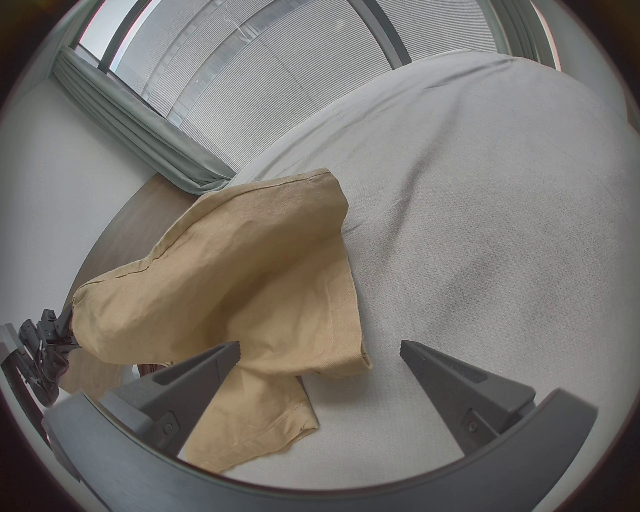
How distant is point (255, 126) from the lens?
3.053 ft

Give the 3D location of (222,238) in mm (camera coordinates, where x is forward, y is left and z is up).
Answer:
(113, 69, 13)

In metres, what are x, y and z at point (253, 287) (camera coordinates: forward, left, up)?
(0.147, 0.060, -0.028)

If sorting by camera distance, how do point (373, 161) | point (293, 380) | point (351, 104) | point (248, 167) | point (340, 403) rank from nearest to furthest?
point (340, 403), point (293, 380), point (373, 161), point (351, 104), point (248, 167)

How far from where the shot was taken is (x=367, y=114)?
0.323m

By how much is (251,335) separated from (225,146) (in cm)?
137.3

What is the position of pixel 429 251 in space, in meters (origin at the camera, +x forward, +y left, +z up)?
(0.113, -0.080, 0.003)

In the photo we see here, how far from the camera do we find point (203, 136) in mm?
932

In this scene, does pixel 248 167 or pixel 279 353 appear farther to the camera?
pixel 248 167

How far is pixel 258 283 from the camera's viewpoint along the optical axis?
148 mm

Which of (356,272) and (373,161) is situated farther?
(373,161)

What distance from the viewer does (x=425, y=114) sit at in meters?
0.202

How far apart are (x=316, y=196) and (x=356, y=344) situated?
0.342 feet

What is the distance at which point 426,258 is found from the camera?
11.3 centimetres

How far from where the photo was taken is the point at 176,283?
4.20 inches

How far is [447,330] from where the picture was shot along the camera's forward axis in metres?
0.084

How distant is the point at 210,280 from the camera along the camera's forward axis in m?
0.117

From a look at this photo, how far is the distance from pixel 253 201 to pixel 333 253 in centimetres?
7.8

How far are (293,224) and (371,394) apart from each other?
129 millimetres

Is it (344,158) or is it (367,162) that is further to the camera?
(344,158)

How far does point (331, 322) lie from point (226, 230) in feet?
0.321

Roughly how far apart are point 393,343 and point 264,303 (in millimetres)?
106

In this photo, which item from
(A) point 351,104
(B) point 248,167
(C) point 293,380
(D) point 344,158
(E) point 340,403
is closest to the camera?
(E) point 340,403
